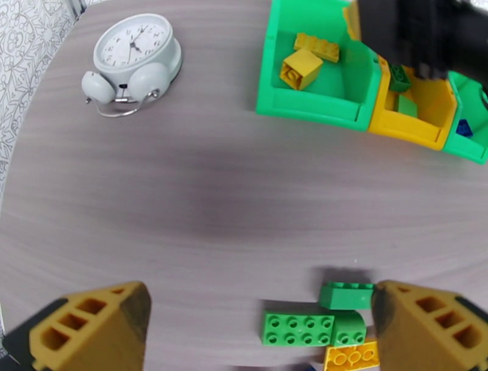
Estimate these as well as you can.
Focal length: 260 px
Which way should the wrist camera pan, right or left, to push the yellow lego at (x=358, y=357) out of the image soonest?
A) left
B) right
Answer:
A)
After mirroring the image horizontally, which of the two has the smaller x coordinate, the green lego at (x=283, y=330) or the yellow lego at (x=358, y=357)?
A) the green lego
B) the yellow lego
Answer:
B)
